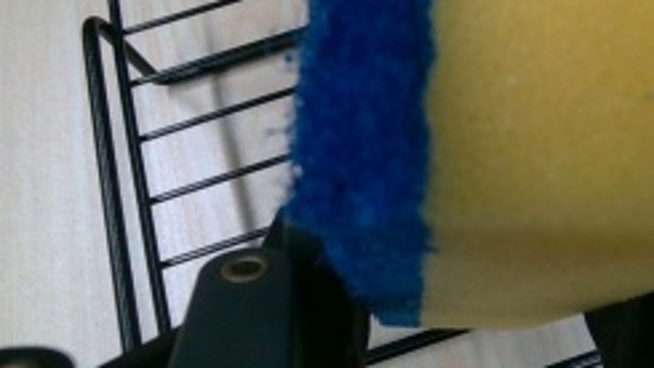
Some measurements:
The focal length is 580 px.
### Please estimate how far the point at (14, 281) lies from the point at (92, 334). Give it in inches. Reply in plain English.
Measured in 3D, the distance from the point at (14, 281) to the point at (92, 334) is 1.3 in.

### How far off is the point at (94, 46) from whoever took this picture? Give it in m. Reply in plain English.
From the viewpoint of this photo, the point at (94, 46) is 0.168 m away.

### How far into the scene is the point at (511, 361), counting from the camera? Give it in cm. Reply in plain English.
The distance between the lens and the point at (511, 361) is 16.3 cm.

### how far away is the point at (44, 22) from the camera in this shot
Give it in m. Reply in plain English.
The z-distance from the camera to the point at (44, 22) is 0.227 m.

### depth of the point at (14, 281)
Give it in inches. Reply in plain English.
The z-distance from the camera to the point at (14, 281) is 7.8 in.

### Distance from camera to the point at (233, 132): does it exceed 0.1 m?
yes

